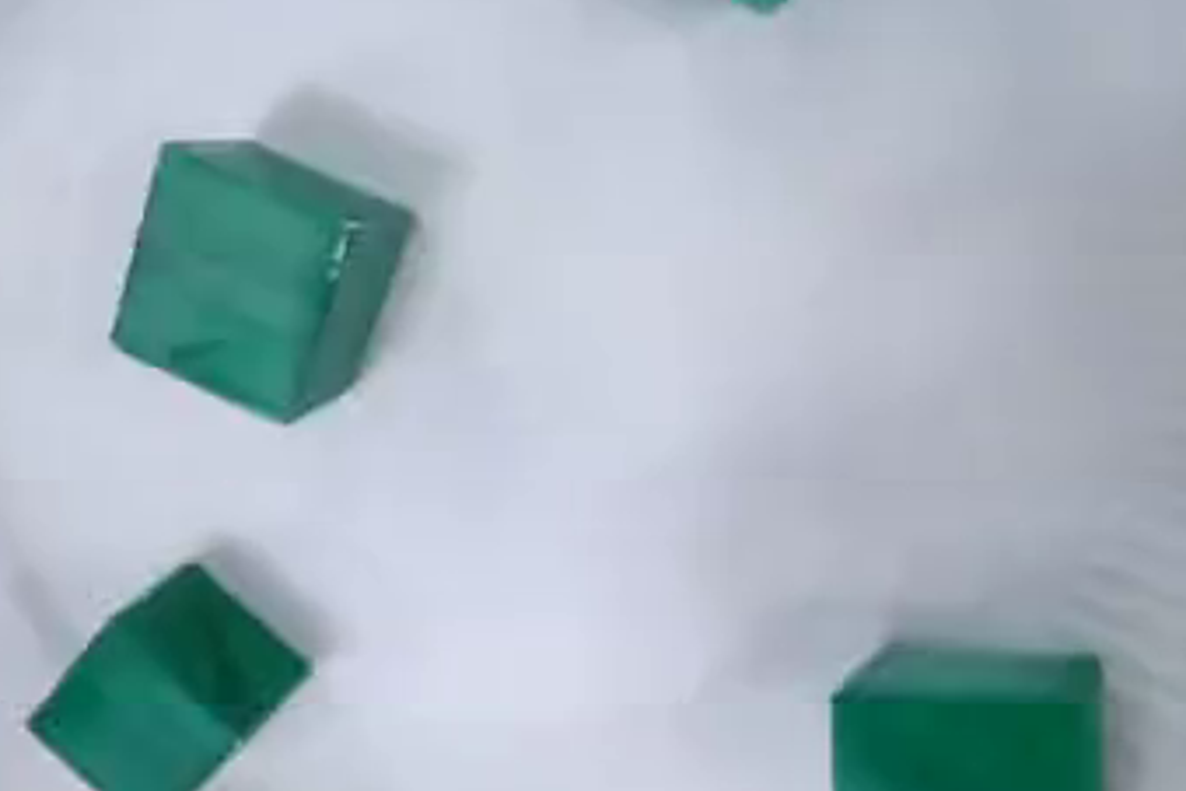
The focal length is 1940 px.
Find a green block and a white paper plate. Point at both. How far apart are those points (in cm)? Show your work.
Green block: pixel (264, 267), depth ≈ 17.5 cm
White paper plate: pixel (956, 295), depth ≈ 16.7 cm
Offset across the image ≈ 6.3 cm
Depth offset = 17.5 - 16.7 = 0.8 cm
Straight-line distance = √(offset across the image² + depth offset²) = √(6.3² + 0.8²) = 6.4 cm
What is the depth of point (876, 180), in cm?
16.6
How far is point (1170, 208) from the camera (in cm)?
15.3
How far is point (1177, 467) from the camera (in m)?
0.162
